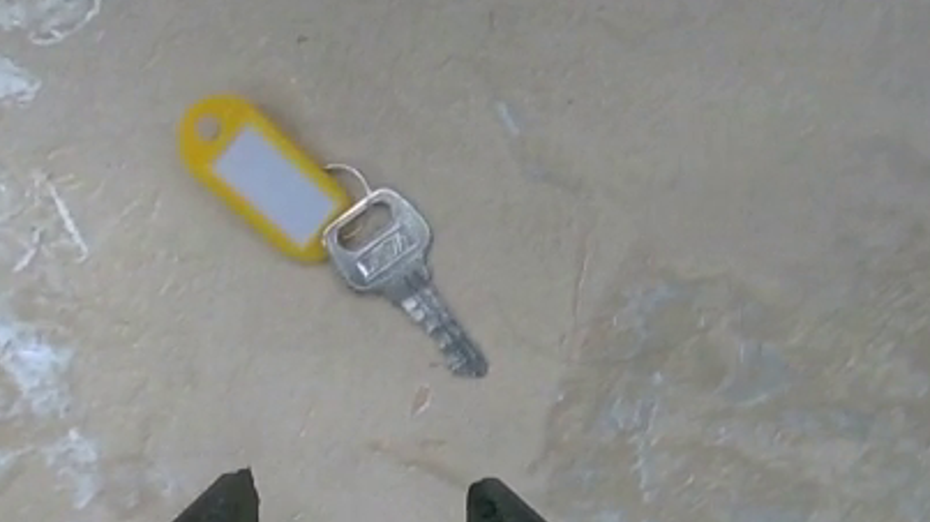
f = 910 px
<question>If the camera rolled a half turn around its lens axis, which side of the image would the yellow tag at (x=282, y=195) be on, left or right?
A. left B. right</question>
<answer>B</answer>
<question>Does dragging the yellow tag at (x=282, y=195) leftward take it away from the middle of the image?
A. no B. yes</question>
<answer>B</answer>
